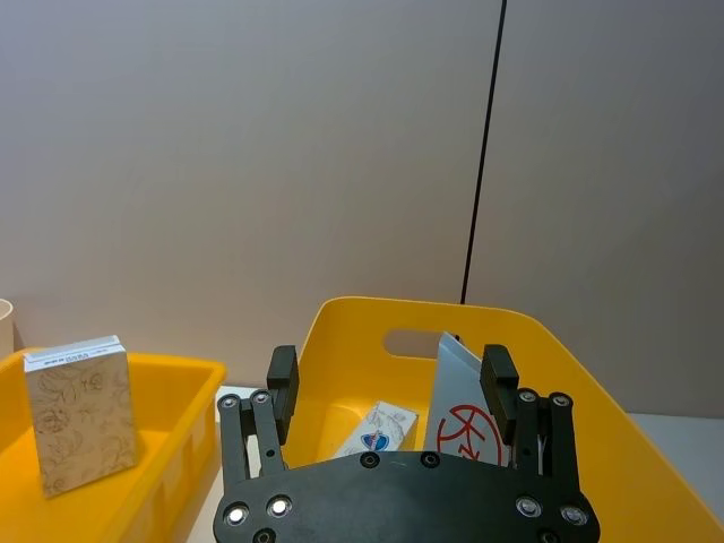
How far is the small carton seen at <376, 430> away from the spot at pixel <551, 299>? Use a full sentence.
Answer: A string stretched from the small carton seen at <376, 430> to the spot at pixel <551, 299> would measure 221 mm.
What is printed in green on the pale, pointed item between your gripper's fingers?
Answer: The printed design is red, not green
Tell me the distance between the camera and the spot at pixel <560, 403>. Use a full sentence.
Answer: The estimated depth of the spot at pixel <560, 403> from the camera is 148 mm.
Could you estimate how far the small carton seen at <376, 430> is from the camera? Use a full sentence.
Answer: Seen from the camera, the small carton seen at <376, 430> lies at a depth of 385 mm.
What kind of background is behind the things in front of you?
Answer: A plain greyish wall
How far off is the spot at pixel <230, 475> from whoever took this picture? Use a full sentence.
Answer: Measured from the camera, the spot at pixel <230, 475> is 125 mm away.
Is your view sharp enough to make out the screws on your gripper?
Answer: Yes, they're fairly clear
